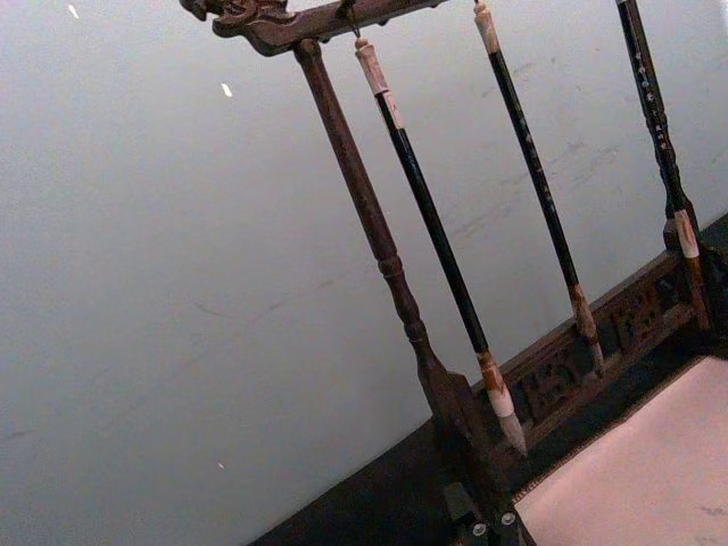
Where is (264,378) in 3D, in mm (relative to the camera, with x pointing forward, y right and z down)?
(387, -88, 97)

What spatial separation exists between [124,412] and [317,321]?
0.555ft

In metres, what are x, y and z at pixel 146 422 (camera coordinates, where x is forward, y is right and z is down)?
(0.359, -0.177, 0.126)

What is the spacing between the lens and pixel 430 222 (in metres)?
0.238

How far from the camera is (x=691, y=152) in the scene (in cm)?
51.3

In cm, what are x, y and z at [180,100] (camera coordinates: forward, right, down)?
(33.0, -13.7, -12.3)

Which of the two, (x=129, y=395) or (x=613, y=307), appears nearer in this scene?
(x=613, y=307)

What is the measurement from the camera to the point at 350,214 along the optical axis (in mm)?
391

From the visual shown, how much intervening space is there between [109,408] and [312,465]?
0.181m

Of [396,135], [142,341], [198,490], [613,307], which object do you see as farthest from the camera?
[198,490]

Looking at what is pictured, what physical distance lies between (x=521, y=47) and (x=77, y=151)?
387 mm

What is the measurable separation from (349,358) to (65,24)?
12.98 inches

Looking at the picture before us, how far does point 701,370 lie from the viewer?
26.7 cm

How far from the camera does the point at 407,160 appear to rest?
0.228 meters

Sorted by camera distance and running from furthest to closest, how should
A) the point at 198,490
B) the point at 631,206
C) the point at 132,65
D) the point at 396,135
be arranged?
the point at 631,206 → the point at 198,490 → the point at 132,65 → the point at 396,135

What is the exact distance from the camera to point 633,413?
26.1cm

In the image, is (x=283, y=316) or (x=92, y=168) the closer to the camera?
(x=92, y=168)

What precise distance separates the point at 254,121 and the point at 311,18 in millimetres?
169

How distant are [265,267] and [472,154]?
218 millimetres

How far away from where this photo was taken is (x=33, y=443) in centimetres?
33.4

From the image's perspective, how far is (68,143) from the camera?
1.016 feet

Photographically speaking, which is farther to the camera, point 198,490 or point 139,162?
point 198,490

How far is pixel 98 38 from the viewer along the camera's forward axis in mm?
306
